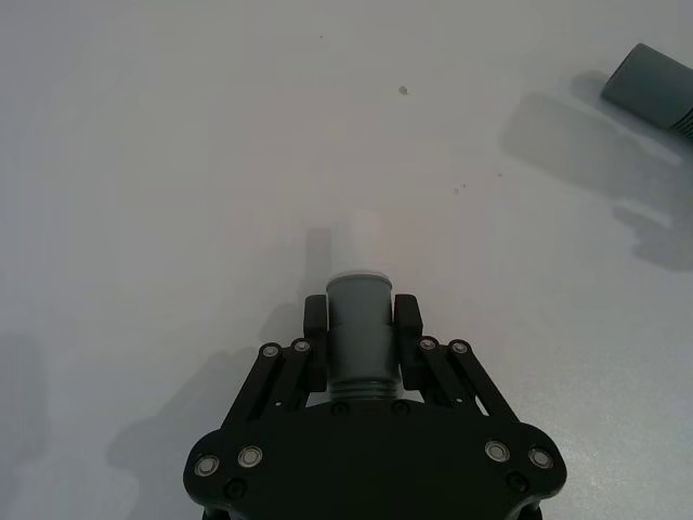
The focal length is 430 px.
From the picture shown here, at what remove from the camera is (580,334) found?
0.20 meters

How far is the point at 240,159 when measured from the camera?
0.22 meters

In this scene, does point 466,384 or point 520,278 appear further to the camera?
point 520,278

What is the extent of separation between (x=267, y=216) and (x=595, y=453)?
7.17 inches

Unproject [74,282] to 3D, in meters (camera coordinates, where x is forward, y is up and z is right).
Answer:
(0.180, -0.009, -0.116)

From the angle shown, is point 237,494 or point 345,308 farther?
point 345,308

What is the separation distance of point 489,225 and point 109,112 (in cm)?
20.5

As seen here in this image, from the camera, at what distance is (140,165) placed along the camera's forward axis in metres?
0.21

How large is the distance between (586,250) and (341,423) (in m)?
0.17

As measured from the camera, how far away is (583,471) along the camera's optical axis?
0.18 m

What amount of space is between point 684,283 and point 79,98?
324 mm

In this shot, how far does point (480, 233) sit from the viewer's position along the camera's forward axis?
0.734 ft

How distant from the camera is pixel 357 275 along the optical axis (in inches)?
6.44

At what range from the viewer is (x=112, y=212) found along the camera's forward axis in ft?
0.64

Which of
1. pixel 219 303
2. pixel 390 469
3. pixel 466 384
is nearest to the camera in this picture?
pixel 390 469

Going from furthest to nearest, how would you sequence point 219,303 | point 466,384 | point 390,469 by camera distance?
point 219,303 → point 466,384 → point 390,469

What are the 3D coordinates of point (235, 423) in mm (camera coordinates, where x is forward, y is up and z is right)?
(109, -41, -28)

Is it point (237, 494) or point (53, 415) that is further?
point (53, 415)

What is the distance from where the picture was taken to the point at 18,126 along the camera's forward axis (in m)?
0.20

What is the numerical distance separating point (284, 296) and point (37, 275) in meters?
0.10

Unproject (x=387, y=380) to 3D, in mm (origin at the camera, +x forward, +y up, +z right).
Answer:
(149, -42, 15)

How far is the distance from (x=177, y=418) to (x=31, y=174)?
0.429 feet

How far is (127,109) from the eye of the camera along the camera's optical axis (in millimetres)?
218
